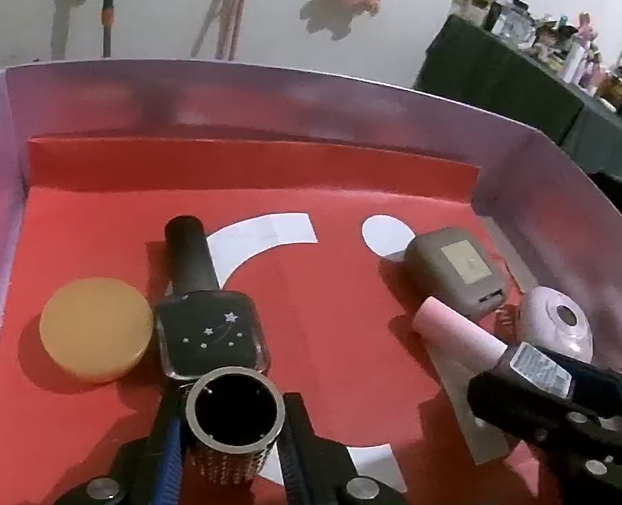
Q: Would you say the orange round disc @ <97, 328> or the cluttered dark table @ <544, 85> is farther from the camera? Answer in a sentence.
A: Between the orange round disc @ <97, 328> and the cluttered dark table @ <544, 85>, the greater distance from the camera belongs to the cluttered dark table.
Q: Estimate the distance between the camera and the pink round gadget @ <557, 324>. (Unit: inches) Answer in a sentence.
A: The distance from the camera to the pink round gadget @ <557, 324> is 7.1 inches.
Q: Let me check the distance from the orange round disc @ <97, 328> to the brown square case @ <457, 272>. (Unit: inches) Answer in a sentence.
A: A straight line from the orange round disc @ <97, 328> to the brown square case @ <457, 272> would be 6.0 inches long.
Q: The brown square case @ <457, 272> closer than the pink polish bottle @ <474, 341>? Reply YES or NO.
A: NO
